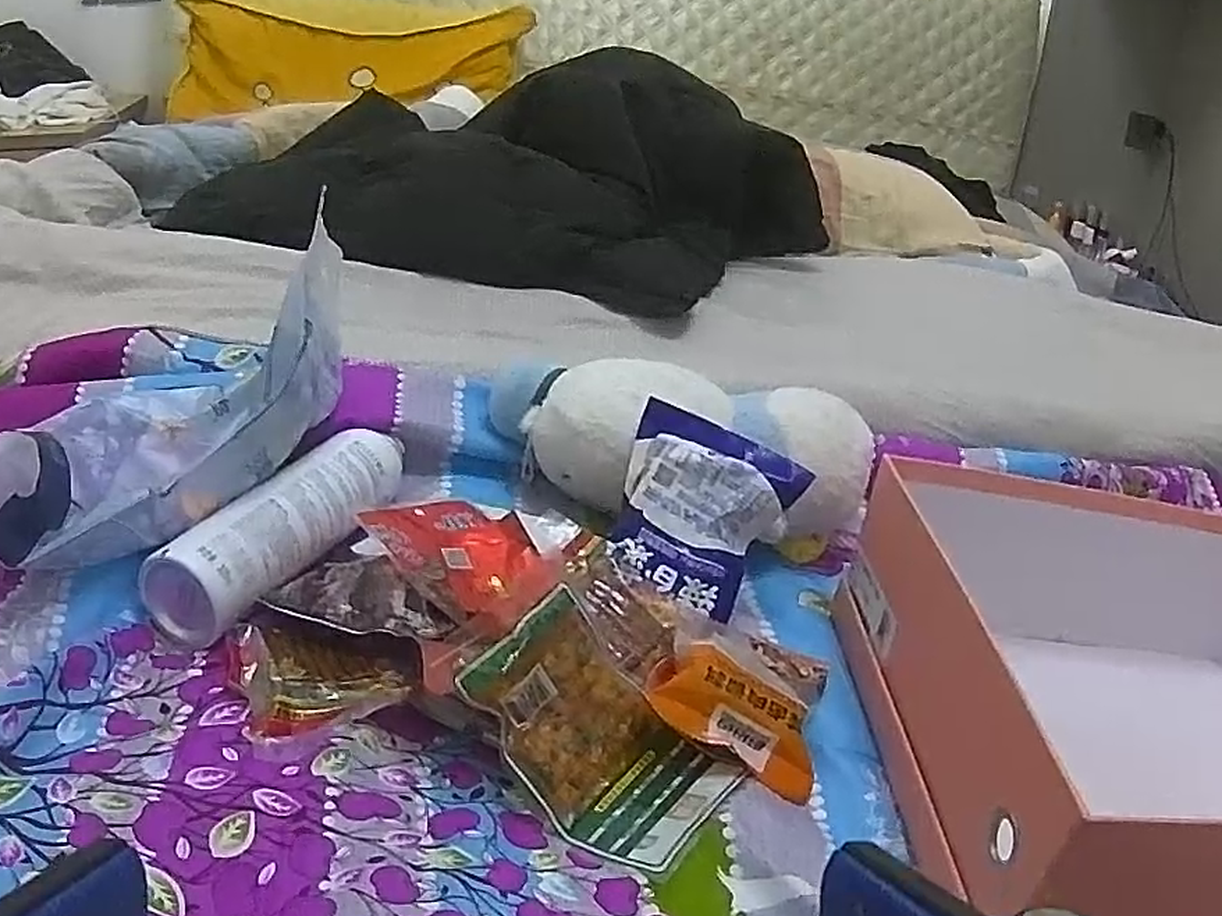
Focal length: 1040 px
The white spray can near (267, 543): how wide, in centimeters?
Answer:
Best guess: 5.7 centimeters.
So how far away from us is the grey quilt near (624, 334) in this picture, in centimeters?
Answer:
It's roughly 89.1 centimeters from the lens.
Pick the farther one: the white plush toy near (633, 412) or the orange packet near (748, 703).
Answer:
Probably the white plush toy.
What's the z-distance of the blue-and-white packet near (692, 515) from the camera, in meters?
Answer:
Estimated at 0.612 meters.
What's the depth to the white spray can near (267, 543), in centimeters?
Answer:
The white spray can near (267, 543) sits about 57.8 centimeters away.
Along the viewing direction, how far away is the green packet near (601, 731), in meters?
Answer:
It's roughly 0.508 meters from the lens.
